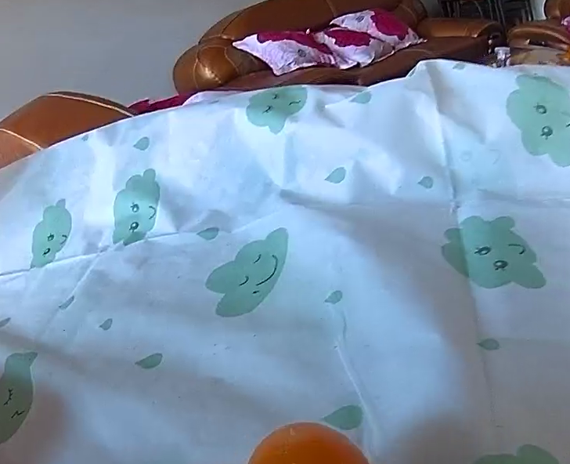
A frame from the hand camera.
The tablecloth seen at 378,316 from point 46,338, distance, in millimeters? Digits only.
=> 193
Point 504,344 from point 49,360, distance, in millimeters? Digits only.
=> 221
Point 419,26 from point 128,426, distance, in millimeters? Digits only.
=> 3542
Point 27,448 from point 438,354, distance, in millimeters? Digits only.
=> 182
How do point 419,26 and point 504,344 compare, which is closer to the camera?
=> point 504,344
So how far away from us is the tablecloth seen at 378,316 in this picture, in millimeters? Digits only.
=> 189
